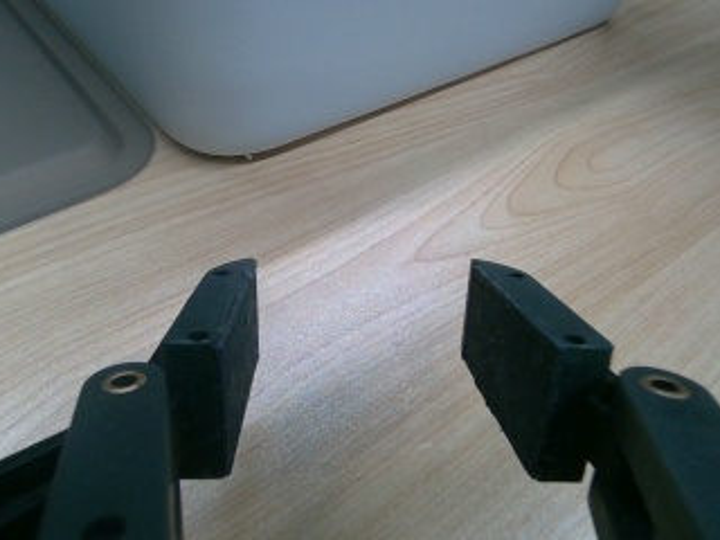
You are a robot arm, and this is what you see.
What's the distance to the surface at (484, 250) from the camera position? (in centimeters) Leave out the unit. 16.7
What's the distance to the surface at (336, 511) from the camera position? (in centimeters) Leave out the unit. 10.7
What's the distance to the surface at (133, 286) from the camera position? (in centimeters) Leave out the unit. 13.3
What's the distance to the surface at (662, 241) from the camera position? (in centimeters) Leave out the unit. 18.6
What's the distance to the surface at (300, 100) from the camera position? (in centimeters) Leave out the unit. 16.7
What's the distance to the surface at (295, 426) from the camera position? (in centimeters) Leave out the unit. 11.8
